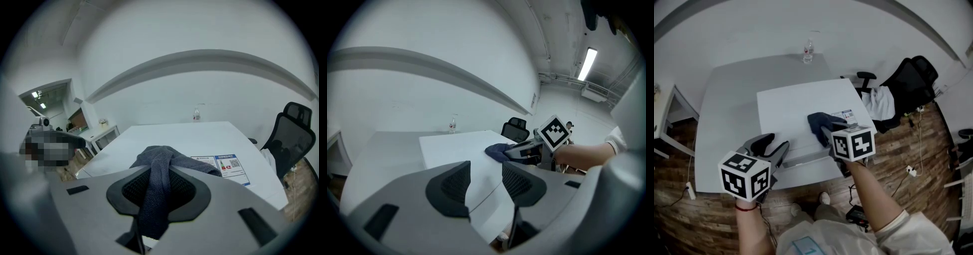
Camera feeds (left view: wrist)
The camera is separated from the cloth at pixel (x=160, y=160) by 99 millimeters.
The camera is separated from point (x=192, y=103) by 762 millimeters.
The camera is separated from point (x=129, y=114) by 1157 millimeters.
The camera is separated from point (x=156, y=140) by 212 millimeters.
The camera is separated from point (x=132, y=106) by 1062 millimeters.
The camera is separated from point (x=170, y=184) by 87 millimeters.
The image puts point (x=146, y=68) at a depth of 738 millimeters.
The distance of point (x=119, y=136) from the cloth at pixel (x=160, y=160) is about 244 millimeters.
